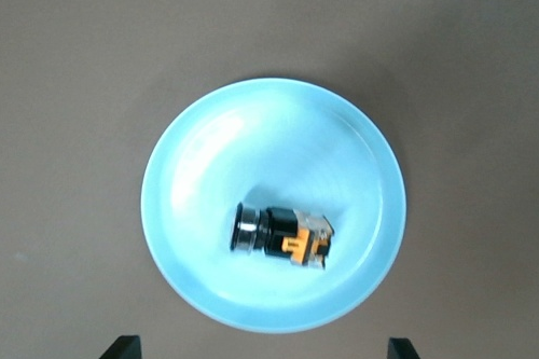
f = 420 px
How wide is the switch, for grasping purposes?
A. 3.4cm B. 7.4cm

A. 3.4cm

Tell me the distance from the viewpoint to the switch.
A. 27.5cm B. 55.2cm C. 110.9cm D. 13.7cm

A. 27.5cm

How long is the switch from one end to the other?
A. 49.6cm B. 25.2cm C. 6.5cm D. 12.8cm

C. 6.5cm

